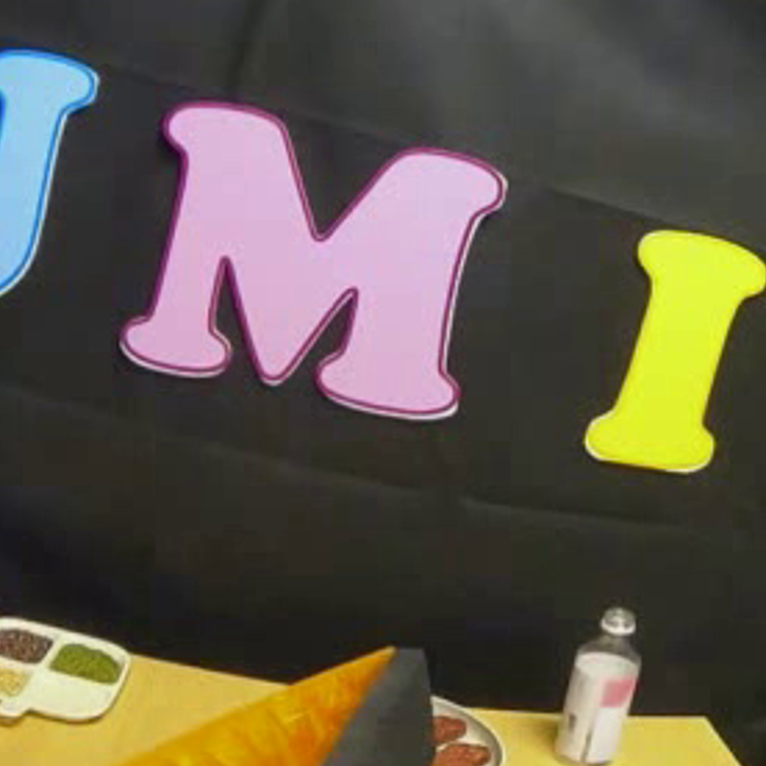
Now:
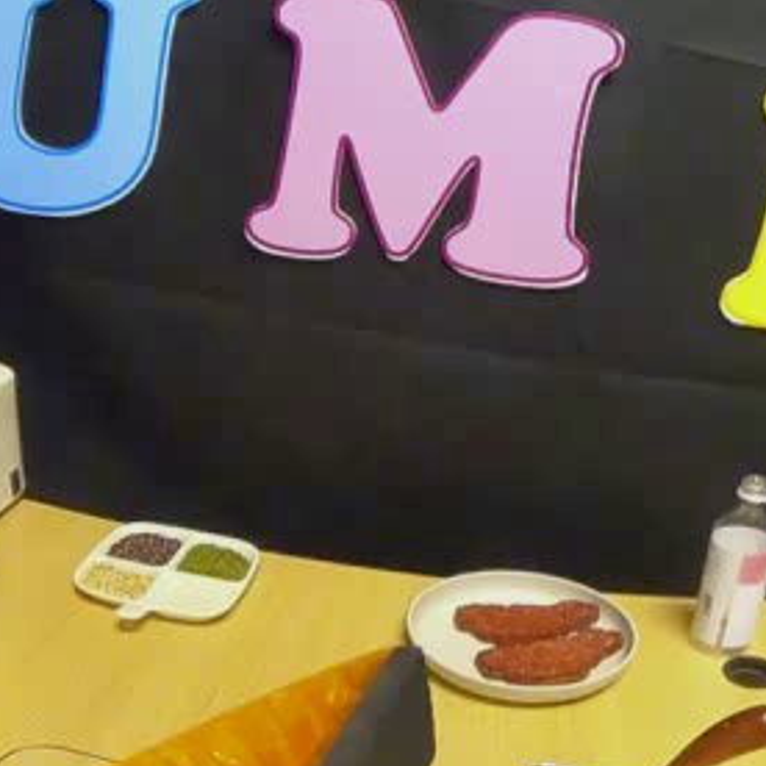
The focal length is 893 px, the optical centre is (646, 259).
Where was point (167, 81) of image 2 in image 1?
[53, 182]
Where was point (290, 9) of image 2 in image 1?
[180, 122]
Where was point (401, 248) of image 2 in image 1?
[274, 372]
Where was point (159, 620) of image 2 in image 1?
[37, 718]
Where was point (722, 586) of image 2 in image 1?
[586, 708]
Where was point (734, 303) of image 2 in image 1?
[598, 440]
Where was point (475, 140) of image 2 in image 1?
[354, 271]
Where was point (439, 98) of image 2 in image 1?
[322, 227]
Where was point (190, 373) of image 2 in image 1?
[60, 477]
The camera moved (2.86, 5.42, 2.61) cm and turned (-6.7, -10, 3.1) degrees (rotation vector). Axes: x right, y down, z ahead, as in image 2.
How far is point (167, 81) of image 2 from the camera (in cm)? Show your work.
Match in image 1: (53, 182)
Lens distortion: too large to triangulate
Depth by eye ≈ 80.6 cm
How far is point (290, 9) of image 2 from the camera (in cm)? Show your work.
Match in image 1: (180, 122)
Lens distortion: too large to triangulate
Depth by eye ≈ 81.8 cm
